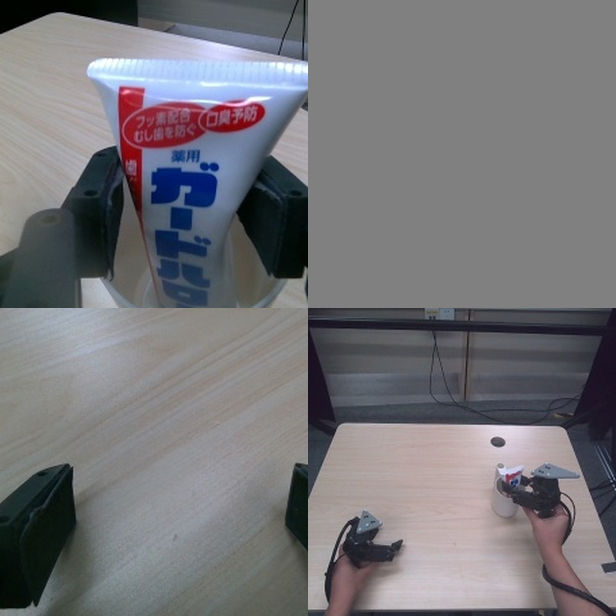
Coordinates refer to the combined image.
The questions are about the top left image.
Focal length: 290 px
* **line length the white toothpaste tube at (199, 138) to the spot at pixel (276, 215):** 0.029 m
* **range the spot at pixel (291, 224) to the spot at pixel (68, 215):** 0.054 m
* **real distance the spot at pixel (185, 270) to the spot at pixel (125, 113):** 0.053 m
